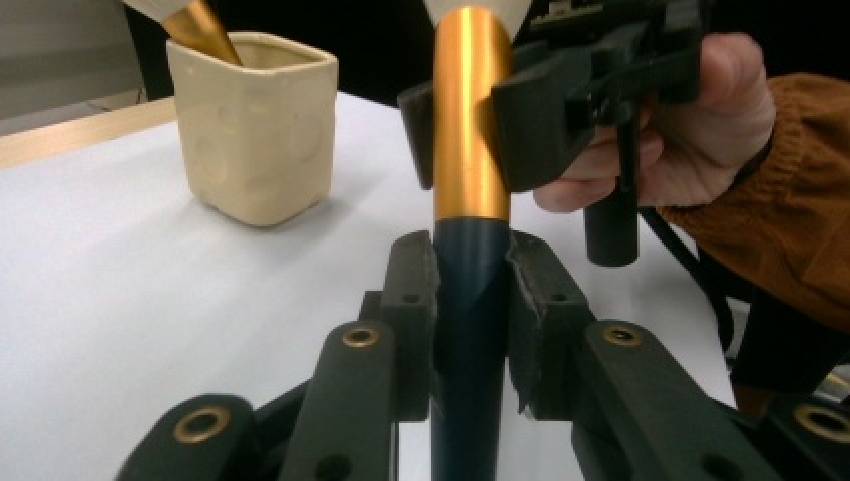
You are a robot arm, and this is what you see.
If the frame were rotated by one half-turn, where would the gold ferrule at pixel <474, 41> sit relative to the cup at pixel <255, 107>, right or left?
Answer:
left
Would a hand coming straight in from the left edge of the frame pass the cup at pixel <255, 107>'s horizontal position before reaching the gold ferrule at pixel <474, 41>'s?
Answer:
yes
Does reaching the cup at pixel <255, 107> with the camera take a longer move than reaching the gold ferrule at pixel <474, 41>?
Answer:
yes
